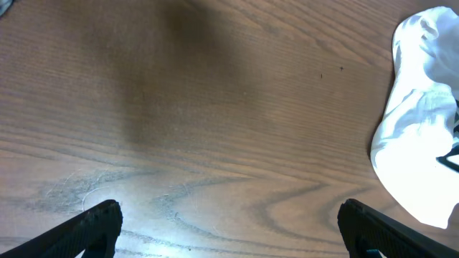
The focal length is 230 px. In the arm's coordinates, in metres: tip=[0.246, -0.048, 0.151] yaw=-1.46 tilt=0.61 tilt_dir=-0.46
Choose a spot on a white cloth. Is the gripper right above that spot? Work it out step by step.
White cloth: pixel (413, 139)
Spot straight below the gripper: (175, 167)
Gap right in the picture ≈ 0.341 m
Gap up in the picture ≈ 0.033 m
Picture right, in the arm's axes = (cos(yaw), sin(yaw)) = (cos(-1.46), sin(-1.46)) = (0.111, -0.994)
Picture up, in the arm's axes = (-sin(yaw), cos(yaw)) = (0.994, 0.111)
Move = gap right * picture right + gap up * picture up = 0.341 * (0.111, -0.994) + 0.033 * (0.994, 0.111) = (0.071, -0.335) m
Goal = tip + move = (0.246, -0.048) + (0.071, -0.335) = (0.317, -0.383) m
Length of the move = sqrt(0.071^2 + (-0.335)^2) = 0.342 m
Lined up (within 0.02 m)? 0.342 >= 0.02, so no
